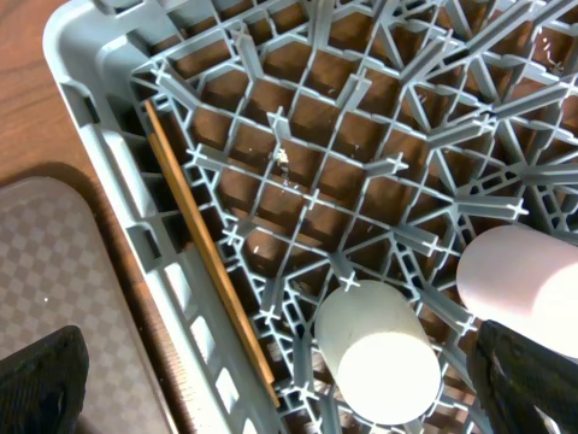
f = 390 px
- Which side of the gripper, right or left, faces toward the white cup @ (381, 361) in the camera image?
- right
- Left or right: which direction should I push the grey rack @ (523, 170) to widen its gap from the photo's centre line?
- right
